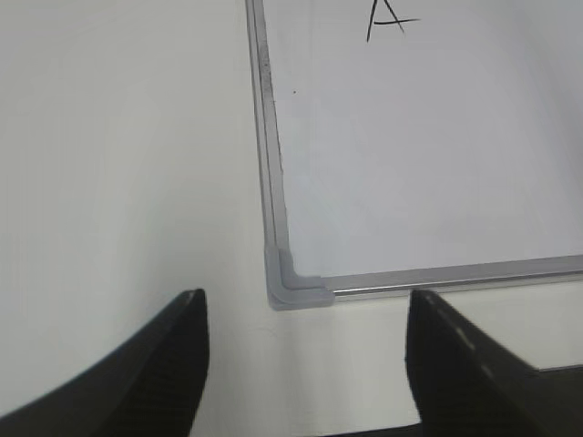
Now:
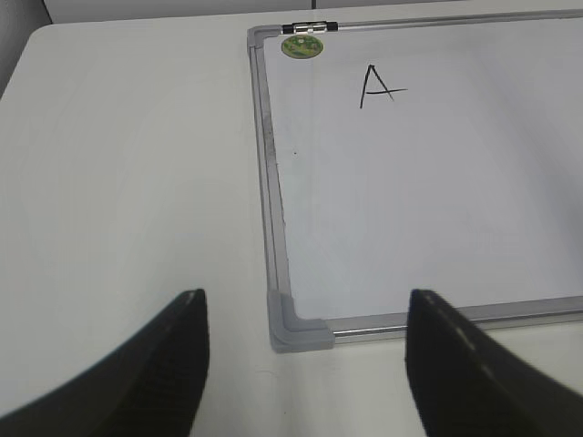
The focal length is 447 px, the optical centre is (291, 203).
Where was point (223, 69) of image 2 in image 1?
out of view
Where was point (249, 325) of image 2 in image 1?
[245, 281]
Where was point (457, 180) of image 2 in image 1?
[469, 126]
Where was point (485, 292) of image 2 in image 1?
[492, 249]
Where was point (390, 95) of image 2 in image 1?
[400, 26]
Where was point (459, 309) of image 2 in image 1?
[465, 267]
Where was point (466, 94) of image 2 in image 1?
[484, 27]
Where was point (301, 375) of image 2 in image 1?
[300, 333]
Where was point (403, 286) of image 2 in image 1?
[407, 242]
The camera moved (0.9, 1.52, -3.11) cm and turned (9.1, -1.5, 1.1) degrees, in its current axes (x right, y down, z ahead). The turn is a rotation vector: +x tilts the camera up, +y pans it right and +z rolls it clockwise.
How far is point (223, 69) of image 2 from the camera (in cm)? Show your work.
In image 1: out of view, so can't triangulate
Depth ≈ 56.8 cm
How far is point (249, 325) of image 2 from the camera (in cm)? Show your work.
In image 1: (245, 281)
Lens distortion: small
Without the rotation = (245, 281) rotated by (-9.1, 1.5, -1.1) degrees = (257, 357)
Disparity in y = 357 - 325 = 32 px
Pixels from centre = 357 - 203 = 154 px
Depth = (focal length · move down - pixels from centre · move ahead) / disparity = (447 · 1.52 - 154 · (-3.11)) / 32 = (679.44 - (-478.94)) / 32 = 1158.38 / 32 = 36.2 cm
